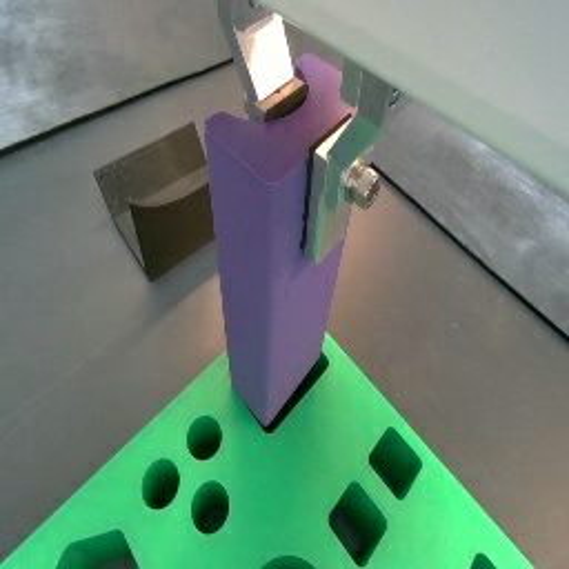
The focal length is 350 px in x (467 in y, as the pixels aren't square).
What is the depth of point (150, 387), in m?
0.284
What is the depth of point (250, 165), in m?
0.115
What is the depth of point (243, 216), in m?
0.130
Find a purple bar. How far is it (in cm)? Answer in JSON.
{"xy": [276, 303], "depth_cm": 15.3}
